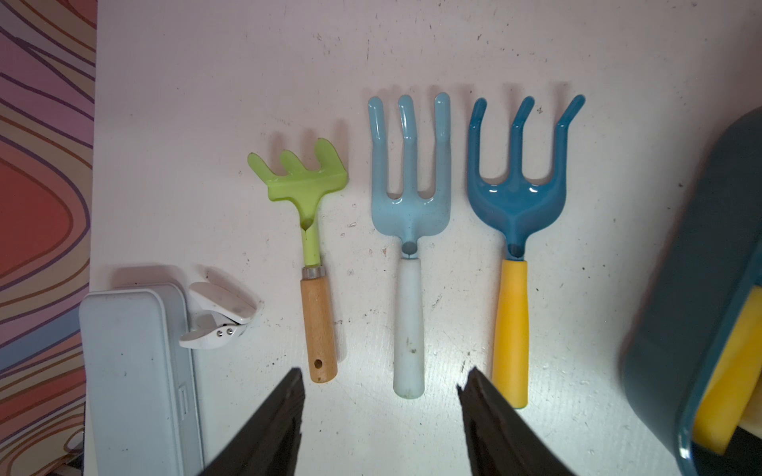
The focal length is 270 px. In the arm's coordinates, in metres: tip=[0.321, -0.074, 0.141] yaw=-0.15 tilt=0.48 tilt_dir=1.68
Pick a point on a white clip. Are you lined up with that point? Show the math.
White clip: pixel (234, 313)
Where the gripper would land: (401, 301)
Error right in the picture ≈ -0.142 m
Error up in the picture ≈ -0.012 m
Picture right, in the arm's axes = (cos(yaw), sin(yaw)) = (cos(-0.15), sin(-0.15)) = (0.989, -0.149)
Picture up, in the arm's axes = (-sin(yaw), cos(yaw)) = (0.149, 0.989)
Move = error right · picture right + error up · picture up = -0.142 · (0.989, -0.149) + (-0.012) · (0.149, 0.989) = (-0.142, 0.009) m
Target = tip + move = (0.321, -0.074) + (-0.142, 0.009) = (0.179, -0.065) m
Length of the move = √((-0.142)² + 0.009²) = 0.142 m
Lined up (within 0.02 m)? 0.142 ≥ 0.02, so no
